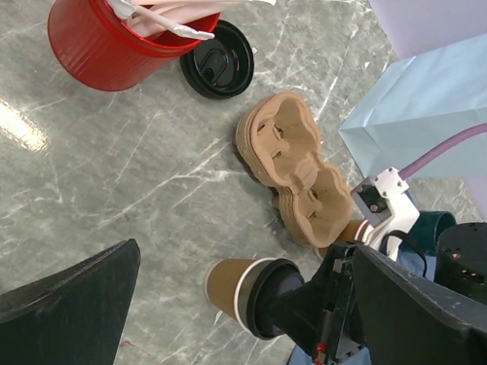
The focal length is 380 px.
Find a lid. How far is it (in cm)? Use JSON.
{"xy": [218, 68], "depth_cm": 46.9}
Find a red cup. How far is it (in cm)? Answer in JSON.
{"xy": [95, 48], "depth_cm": 31.4}
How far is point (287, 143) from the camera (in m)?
0.527
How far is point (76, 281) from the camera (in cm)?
10.1
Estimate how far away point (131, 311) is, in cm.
43.2
